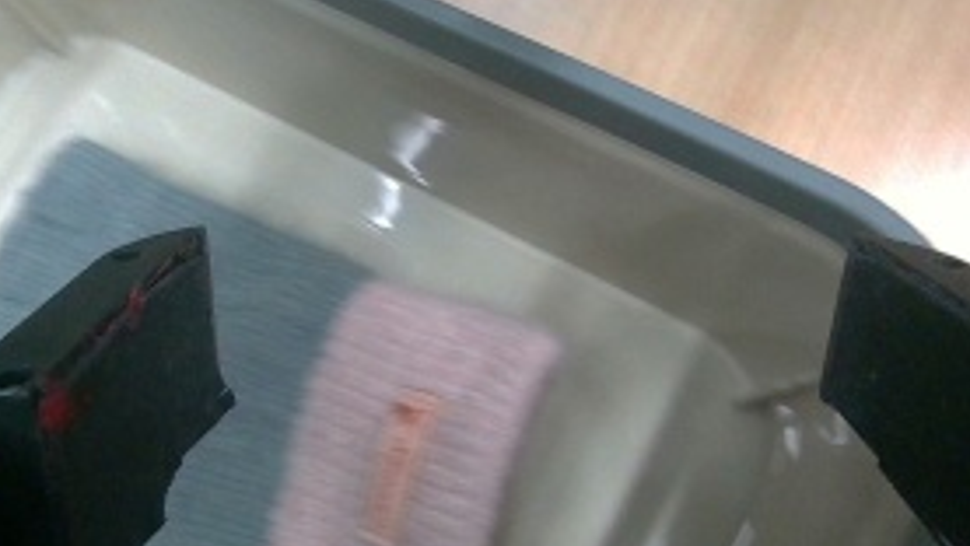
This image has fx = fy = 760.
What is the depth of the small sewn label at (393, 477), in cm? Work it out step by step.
Physical size: about 3.8 cm
Opposite edges: (375, 539), (420, 392)
Size in pixels = sqrt((420 - 375)^2 + (539 - 392)^2) = 154 px
Depth = focal length * physical size / size in pixels = 760 * 3.8 / 154 = 18.8 cm
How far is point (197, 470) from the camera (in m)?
0.20
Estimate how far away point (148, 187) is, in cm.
23.3
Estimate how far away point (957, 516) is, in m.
0.07
